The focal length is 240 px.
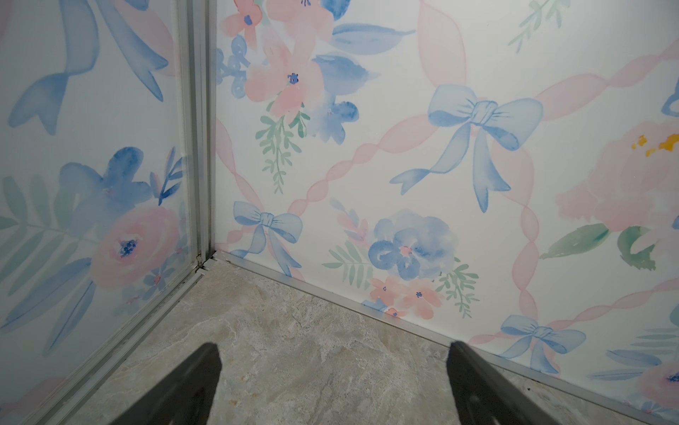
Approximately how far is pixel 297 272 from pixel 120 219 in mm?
297

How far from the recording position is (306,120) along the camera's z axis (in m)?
0.368

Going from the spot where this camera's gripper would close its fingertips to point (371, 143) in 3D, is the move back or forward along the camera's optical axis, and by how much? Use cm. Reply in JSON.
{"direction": "forward", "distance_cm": 26.8}

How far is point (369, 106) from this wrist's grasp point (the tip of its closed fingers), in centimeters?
32.1

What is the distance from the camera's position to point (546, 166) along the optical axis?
334 millimetres

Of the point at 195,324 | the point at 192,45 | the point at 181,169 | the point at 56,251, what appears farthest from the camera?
the point at 181,169

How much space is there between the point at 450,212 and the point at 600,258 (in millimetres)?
242

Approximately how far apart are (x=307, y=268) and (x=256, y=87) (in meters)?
0.318

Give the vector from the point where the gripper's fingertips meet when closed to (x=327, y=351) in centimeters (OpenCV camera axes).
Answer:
(-1.2, 15.6, 29.2)

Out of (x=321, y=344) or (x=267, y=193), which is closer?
(x=321, y=344)

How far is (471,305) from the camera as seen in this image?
0.454m

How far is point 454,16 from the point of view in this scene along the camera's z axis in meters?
0.284

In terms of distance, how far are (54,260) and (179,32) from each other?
0.980ft

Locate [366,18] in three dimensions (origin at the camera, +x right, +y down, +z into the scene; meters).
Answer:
(0.041, -0.234, 0.301)

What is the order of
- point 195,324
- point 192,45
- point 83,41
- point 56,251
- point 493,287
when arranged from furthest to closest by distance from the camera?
1. point 493,287
2. point 195,324
3. point 192,45
4. point 56,251
5. point 83,41

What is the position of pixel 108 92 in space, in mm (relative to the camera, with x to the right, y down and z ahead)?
(-247, -127, 259)

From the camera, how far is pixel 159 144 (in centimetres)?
34.0

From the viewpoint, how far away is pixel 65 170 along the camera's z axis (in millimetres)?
243

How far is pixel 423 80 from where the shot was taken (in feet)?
1.040

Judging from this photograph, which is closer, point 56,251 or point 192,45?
point 56,251

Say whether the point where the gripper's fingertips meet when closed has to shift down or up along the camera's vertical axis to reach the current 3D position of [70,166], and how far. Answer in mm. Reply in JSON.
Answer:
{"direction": "up", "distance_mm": 99}

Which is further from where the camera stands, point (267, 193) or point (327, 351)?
point (267, 193)

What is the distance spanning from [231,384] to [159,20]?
1.447 feet

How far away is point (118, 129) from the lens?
0.281 meters

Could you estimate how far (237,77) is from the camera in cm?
36.2

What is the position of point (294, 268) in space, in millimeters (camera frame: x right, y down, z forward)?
(-84, 103, 497)

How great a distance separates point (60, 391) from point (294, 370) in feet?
0.936
